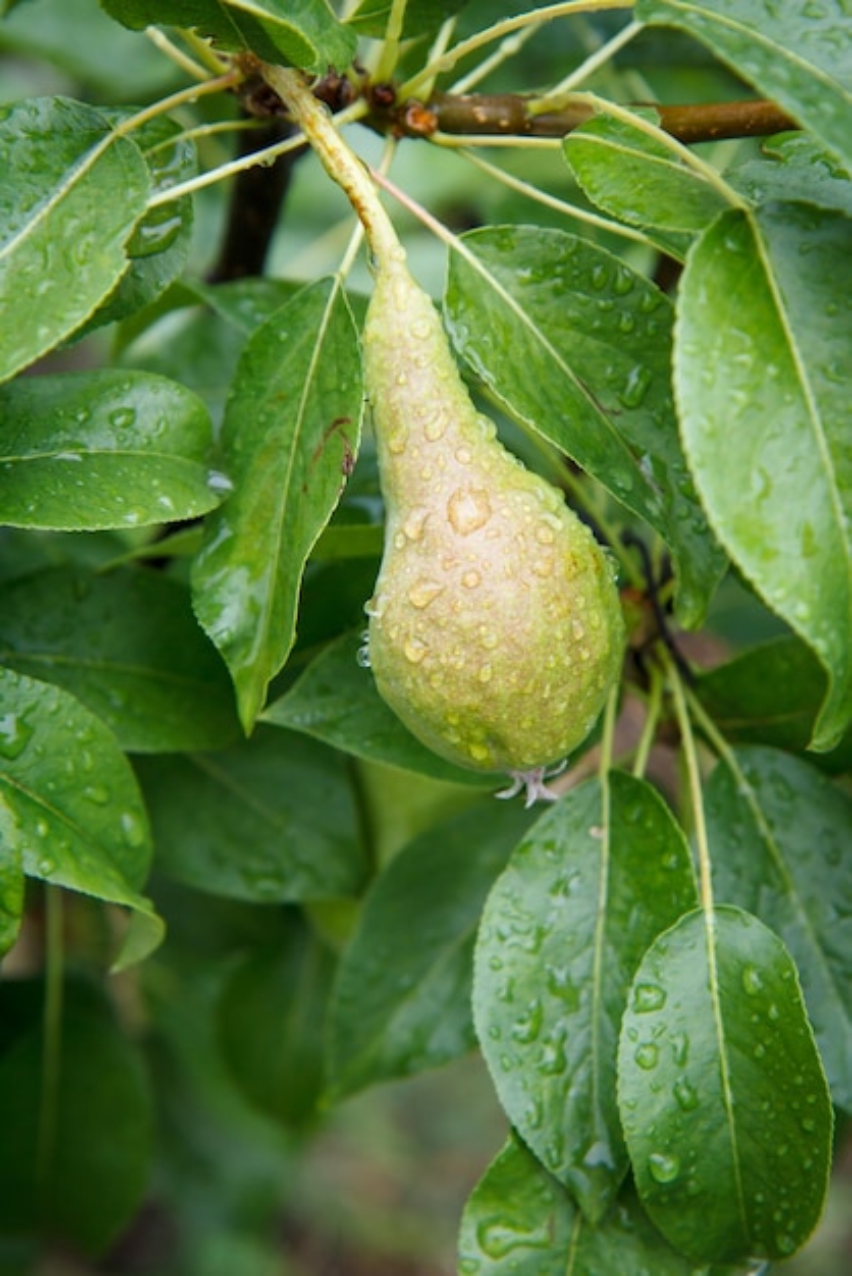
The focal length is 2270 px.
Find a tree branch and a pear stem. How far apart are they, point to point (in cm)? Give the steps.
Tree branch: pixel (575, 115), depth ≈ 36.8 cm
Pear stem: pixel (339, 162), depth ≈ 33.7 cm
Offset across the image ≈ 4.0 cm
Depth offset = 36.8 - 33.7 = 3.1 cm
Total distance = √(offset across the image² + depth offset²) = √(4.0² + 3.1²) = 5.1 cm
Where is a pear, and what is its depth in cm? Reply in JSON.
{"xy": [477, 565], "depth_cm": 31.8}
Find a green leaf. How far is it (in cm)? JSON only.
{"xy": [280, 480], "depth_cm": 34.4}
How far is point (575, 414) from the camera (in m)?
0.339
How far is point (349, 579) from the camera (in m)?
0.401
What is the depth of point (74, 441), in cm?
35.3
